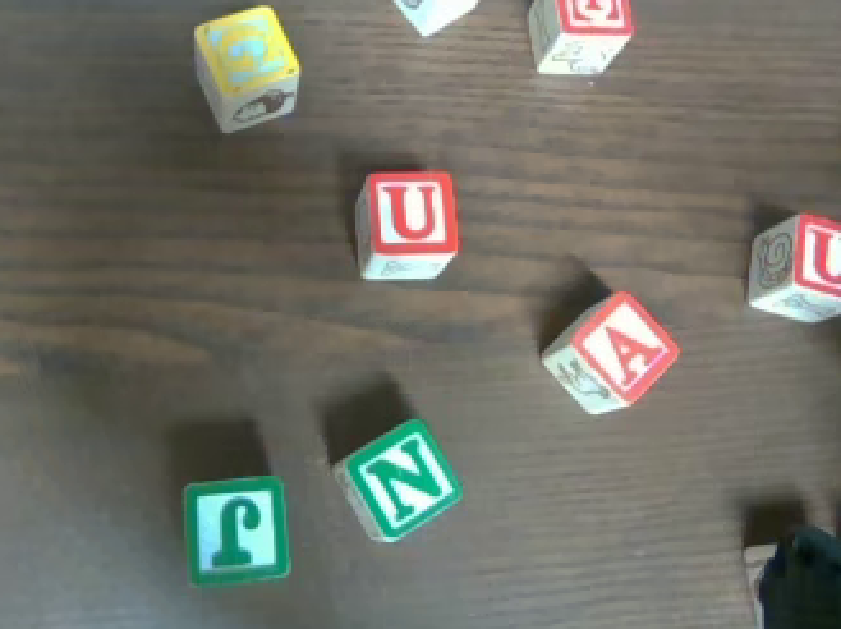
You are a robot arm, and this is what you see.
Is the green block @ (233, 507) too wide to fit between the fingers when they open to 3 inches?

no

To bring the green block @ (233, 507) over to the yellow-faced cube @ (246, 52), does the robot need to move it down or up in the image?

up

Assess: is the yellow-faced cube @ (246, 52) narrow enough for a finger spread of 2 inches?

yes

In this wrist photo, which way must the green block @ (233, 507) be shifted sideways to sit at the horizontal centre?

right

